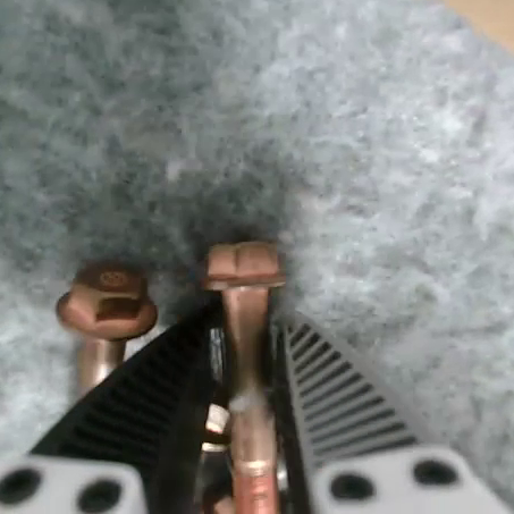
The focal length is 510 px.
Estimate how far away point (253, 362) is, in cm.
10.6
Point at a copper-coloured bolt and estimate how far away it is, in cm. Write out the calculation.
Position in the image: (107, 306)
Endpoints: (77, 332), (156, 308)
Apparent span = √((156 - 77)² + (332 - 308)²) = 83 px
Real span ≈ 1.6 cm
Depth = focal length · real span / apparent span = 510 · 1.6 / 83 = 9.8 cm
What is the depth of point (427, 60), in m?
0.11
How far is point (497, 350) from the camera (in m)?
0.13
